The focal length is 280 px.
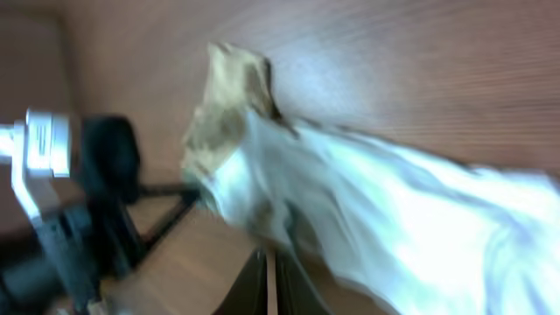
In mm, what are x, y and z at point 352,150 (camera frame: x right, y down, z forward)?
(51, -4, 195)

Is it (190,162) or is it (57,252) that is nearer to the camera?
(57,252)

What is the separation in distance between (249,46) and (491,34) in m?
0.176

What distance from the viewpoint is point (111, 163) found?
0.477 m

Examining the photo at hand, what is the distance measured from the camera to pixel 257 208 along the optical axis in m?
0.272

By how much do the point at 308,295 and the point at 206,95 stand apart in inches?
10.92

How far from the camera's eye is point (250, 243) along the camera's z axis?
295 mm

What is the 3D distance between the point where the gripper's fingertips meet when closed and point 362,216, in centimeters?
11.8

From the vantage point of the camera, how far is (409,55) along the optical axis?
16.1cm

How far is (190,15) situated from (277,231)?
0.807 ft

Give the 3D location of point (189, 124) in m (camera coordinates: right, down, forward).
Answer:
(-0.106, -0.038, 0.343)

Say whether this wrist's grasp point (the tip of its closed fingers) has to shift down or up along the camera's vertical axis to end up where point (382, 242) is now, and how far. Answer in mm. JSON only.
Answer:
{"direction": "down", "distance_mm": 23}

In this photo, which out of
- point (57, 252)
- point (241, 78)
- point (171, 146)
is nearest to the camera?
point (57, 252)

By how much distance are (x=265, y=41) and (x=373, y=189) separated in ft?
0.481

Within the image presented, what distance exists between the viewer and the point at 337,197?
8.23 inches

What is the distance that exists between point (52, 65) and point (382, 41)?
0.904 meters

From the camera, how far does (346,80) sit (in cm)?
19.1

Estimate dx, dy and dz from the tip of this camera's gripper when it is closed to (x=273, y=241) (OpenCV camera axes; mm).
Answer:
(-3, 45, 171)

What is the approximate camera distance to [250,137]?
26.5 cm

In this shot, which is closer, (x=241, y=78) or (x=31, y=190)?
(x=31, y=190)

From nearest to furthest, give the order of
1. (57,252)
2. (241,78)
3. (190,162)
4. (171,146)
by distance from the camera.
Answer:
(57,252)
(241,78)
(190,162)
(171,146)

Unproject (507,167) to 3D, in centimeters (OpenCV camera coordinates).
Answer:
(11.4, 0.5, 13.8)

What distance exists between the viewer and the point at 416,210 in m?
0.171

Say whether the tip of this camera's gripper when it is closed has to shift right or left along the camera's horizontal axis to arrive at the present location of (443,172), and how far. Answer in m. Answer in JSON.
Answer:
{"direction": "right", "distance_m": 0.093}

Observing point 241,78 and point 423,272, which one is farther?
point 241,78

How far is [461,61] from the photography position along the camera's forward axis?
145 millimetres
